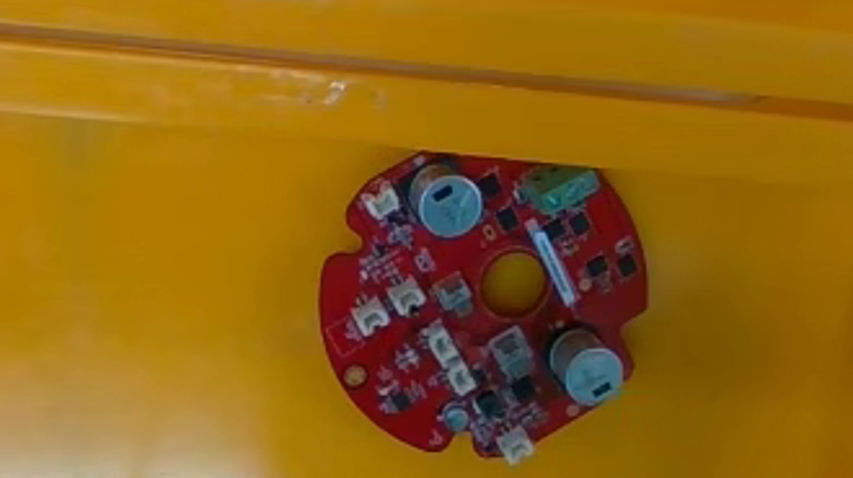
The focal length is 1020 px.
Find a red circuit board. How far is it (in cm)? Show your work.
Location: (383, 357)
Endpoints: (322, 288), (625, 324)
Apparent span = √((625 − 322)² + (324 − 288)²) = 305 px
Real span ≈ 8.7 cm
Depth = focal length × real span ÷ apparent span = 1020 × 8.7 ÷ 305 = 29.1 cm
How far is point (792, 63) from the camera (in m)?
0.206
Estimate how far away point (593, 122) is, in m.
0.208
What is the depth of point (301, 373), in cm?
29.1
